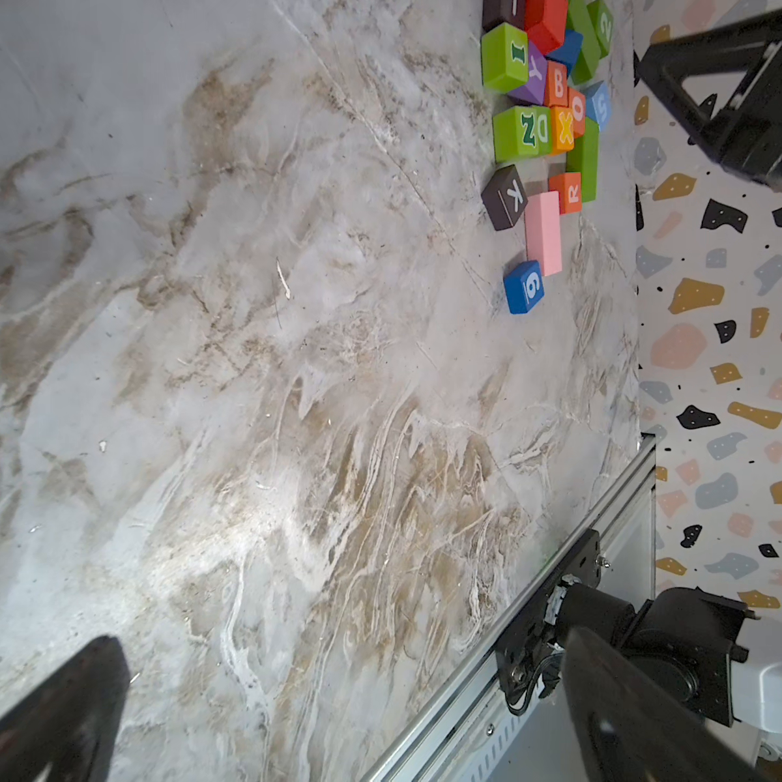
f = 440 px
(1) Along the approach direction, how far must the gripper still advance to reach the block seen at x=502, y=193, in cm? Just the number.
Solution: 27.3
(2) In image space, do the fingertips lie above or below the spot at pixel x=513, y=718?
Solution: above
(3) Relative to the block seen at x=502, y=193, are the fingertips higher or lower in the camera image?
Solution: lower
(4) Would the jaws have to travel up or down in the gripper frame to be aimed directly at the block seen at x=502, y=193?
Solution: up
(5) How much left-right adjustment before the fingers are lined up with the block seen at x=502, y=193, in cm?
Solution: right 10.9
